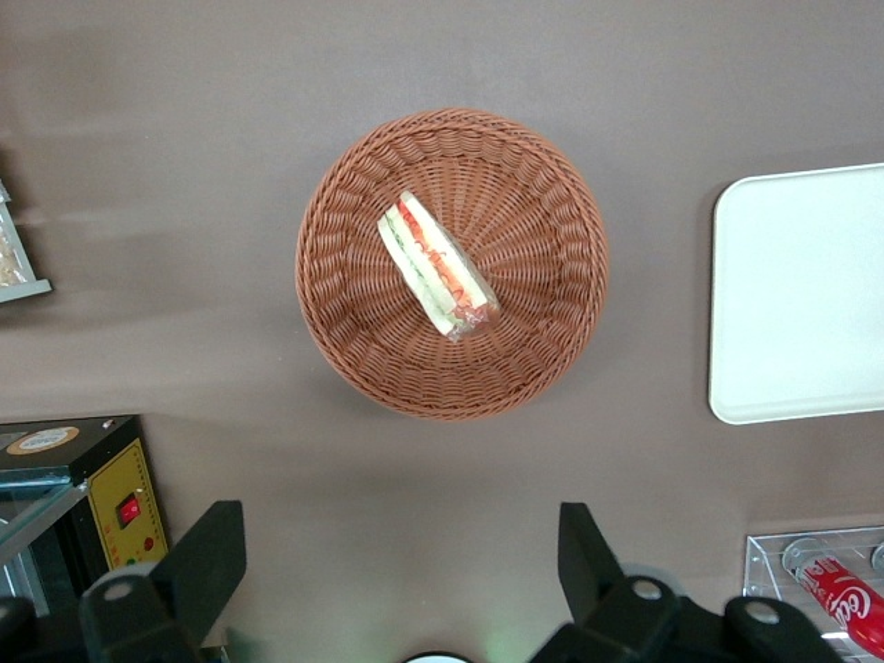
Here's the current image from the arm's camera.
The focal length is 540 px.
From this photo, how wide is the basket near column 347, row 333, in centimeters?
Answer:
28.9 cm.
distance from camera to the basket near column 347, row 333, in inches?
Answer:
21.4 in.
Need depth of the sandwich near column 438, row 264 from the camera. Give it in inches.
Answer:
17.9 in.
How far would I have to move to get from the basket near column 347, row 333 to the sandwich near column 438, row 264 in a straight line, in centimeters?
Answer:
14.0 cm.
